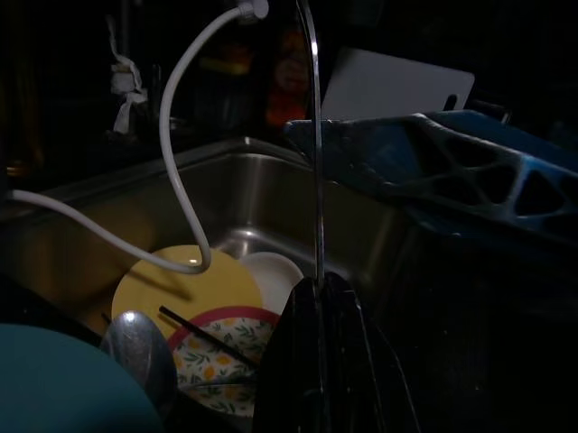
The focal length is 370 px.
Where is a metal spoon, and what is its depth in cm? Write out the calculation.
Position in the image: (133, 340)
Endpoints: (113, 320), (176, 389)
Size in the image = √((176 − 113)² + (389 − 320)²) = 93 px
Actual size ≈ 5.5 cm
Distance = focal length × actual size ÷ size in the image = 370 × 5.5 ÷ 93 = 21.9 cm
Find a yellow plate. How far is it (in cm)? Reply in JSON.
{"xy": [149, 286], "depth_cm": 51.3}
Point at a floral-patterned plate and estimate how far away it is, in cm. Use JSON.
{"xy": [244, 327], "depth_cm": 49.9}
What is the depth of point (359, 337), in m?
0.078
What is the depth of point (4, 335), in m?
0.193
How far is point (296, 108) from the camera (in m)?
0.735
